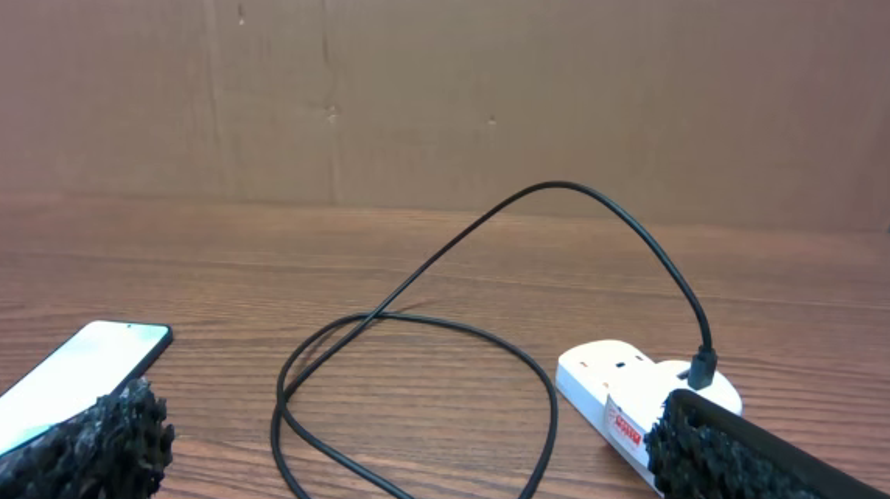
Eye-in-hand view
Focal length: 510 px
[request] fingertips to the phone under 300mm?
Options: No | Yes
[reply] No
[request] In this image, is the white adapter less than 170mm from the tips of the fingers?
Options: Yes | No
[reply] No
